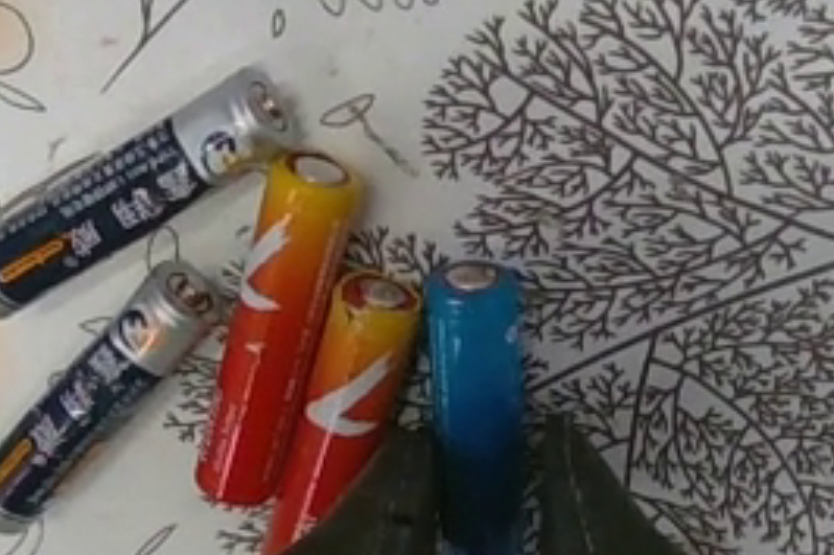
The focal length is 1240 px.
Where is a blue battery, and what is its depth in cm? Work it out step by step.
Pixel: (475, 396)
Edge pixels: (433, 438), (524, 433)
Span in the image = √((524 - 433)² + (438 - 433)²) = 91 px
True span ≈ 1.0 cm
Depth = focal length · true span / span in the image = 1240 · 1.0 / 91 = 13.6 cm
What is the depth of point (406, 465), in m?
0.13
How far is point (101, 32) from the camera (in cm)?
13.5
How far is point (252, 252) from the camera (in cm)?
13.7
